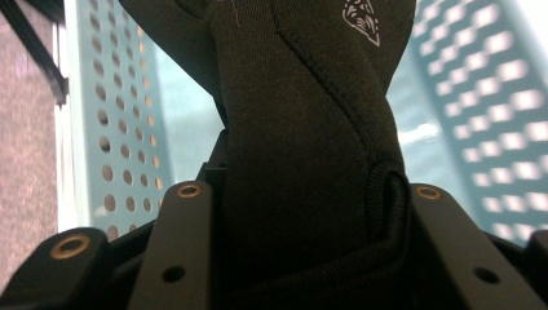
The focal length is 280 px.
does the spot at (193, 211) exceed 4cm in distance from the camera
yes

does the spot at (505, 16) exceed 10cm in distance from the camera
yes

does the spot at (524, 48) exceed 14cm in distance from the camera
yes

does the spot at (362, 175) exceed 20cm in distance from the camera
no

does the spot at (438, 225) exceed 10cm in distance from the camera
no

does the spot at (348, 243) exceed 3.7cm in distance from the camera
yes

